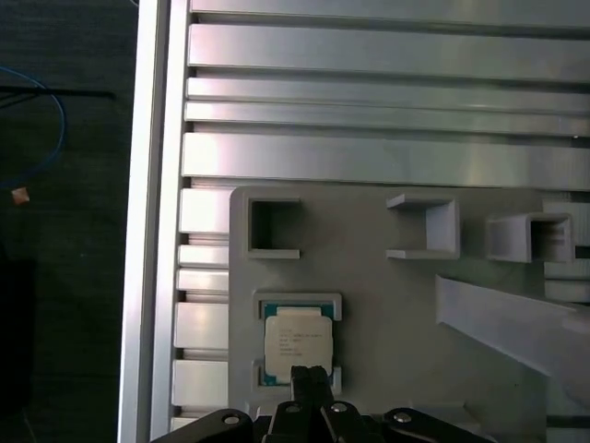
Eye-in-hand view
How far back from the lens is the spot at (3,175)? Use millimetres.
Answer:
About 1090 mm.
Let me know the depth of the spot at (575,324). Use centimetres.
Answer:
About 11.9 cm.
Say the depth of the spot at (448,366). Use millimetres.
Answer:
About 247 mm.
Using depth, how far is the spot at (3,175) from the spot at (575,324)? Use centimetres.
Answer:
About 138.9 cm.
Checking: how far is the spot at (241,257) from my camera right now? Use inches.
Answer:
About 9.8 in.
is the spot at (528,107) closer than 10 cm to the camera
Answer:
No.
